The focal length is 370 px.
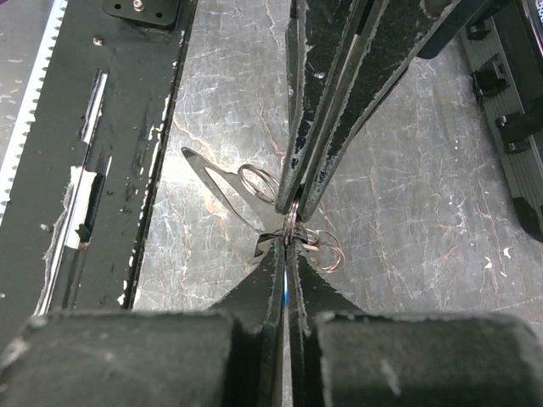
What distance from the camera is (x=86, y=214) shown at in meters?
0.332

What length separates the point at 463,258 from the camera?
35.2 cm

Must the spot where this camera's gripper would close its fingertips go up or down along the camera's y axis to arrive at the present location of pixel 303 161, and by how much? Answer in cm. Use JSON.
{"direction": "up", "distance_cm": 3.0}

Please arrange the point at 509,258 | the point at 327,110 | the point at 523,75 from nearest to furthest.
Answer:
the point at 327,110, the point at 523,75, the point at 509,258

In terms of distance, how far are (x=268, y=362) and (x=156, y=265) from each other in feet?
0.984

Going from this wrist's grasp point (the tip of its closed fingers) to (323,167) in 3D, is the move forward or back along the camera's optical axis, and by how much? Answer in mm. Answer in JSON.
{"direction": "back", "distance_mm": 34}

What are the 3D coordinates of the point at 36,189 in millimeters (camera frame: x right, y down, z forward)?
(-205, -12, 330)

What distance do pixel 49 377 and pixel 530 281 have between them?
1.414 feet

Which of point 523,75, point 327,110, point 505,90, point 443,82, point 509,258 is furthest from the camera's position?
point 443,82

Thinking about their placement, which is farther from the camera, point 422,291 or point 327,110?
point 422,291

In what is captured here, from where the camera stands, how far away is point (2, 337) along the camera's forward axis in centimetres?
30.6

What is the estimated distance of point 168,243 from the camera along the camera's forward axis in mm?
333

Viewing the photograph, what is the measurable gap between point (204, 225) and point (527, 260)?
32.4cm

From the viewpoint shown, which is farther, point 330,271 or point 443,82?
point 443,82

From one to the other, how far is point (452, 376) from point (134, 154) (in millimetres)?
351

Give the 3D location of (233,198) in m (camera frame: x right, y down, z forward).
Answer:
(-0.035, -0.004, 0.345)

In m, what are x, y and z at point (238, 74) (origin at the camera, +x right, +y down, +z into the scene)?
(-0.032, -0.130, 0.370)

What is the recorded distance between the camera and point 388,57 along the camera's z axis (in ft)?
0.308

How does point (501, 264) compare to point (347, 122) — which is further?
point (501, 264)

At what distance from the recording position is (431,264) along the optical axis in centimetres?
34.8

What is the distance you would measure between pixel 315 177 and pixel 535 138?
30.2cm

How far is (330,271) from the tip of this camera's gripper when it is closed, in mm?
202

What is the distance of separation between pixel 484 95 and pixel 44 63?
1.397ft

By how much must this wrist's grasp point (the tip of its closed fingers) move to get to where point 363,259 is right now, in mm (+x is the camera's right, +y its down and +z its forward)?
(82, 36, 195)

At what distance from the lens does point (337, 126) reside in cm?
10.7

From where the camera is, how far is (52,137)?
34.0cm

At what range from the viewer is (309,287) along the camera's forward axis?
9.4 cm
